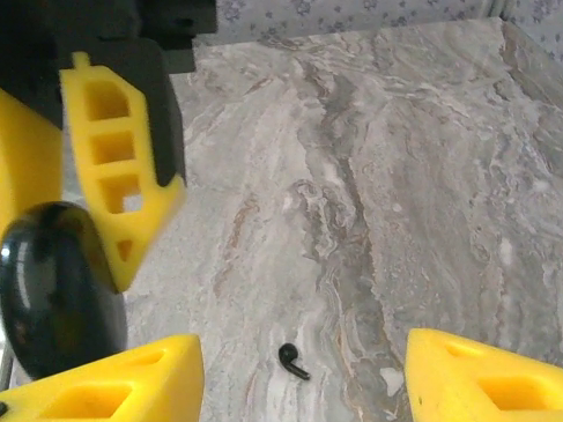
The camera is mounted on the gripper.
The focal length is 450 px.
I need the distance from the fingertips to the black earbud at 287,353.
28.8 cm.

